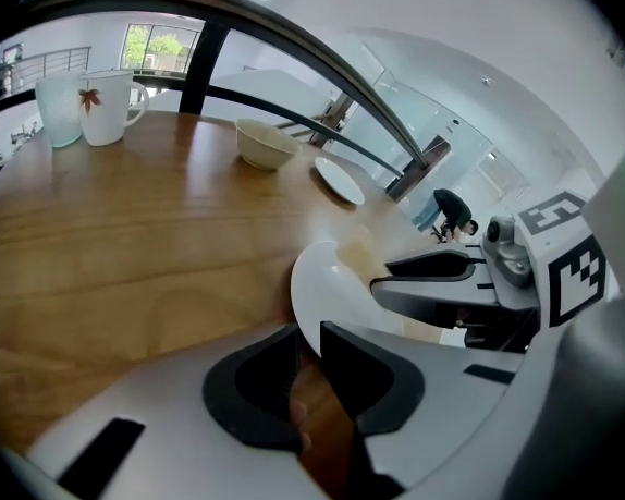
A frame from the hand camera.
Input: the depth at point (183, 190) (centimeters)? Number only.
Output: 14.1
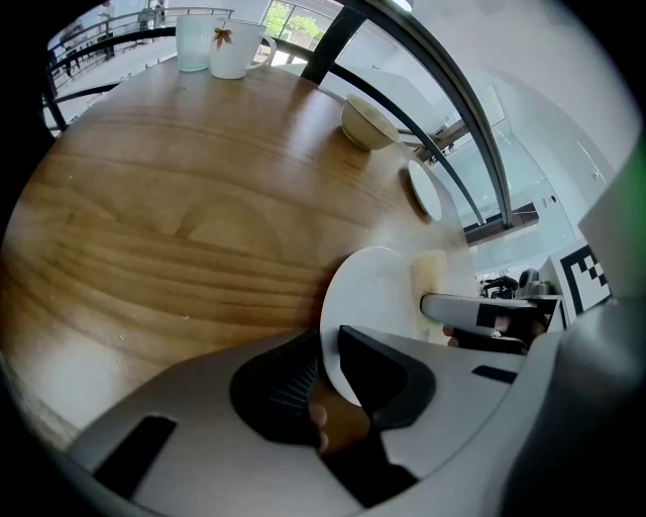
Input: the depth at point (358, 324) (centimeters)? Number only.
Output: 12.5
